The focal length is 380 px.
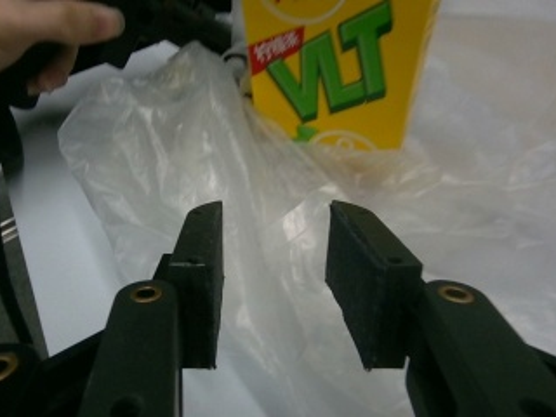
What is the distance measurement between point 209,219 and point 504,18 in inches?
10.23

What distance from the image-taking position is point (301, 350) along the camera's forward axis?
13.2 centimetres

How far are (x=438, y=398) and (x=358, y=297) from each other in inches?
0.92

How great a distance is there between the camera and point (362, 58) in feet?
0.44

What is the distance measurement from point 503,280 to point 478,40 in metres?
0.16

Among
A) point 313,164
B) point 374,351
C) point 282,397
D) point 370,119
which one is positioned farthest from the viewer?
point 313,164

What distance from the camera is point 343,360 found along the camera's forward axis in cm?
13.0

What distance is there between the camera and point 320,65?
141mm

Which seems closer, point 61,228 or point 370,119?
point 370,119

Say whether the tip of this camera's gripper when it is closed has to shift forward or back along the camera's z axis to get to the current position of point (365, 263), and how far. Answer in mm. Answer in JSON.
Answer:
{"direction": "back", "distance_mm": 34}

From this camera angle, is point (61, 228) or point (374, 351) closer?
point (374, 351)

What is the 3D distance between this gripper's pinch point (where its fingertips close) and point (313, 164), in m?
0.07

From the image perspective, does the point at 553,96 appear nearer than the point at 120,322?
No

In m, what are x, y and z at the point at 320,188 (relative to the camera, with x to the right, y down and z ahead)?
(0.018, -0.009, 0.168)

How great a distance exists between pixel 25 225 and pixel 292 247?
140mm

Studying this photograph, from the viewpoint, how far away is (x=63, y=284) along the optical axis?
16.1cm

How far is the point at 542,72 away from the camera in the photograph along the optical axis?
0.22 meters

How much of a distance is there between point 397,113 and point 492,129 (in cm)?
7.8

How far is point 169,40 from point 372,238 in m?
0.16

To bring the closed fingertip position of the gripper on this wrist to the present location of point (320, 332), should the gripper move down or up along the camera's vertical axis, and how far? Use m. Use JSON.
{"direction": "down", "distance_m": 0.038}

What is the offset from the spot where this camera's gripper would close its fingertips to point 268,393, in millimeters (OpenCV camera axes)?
(-2, 56, 14)

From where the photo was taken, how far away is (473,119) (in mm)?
198

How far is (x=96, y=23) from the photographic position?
16.6cm

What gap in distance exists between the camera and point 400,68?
0.430ft

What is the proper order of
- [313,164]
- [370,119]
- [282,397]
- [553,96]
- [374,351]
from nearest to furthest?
[374,351] < [282,397] < [370,119] < [313,164] < [553,96]

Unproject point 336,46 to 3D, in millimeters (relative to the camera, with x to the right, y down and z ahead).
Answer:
(20, -57, 134)

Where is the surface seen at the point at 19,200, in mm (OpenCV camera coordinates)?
(-142, -4, 196)
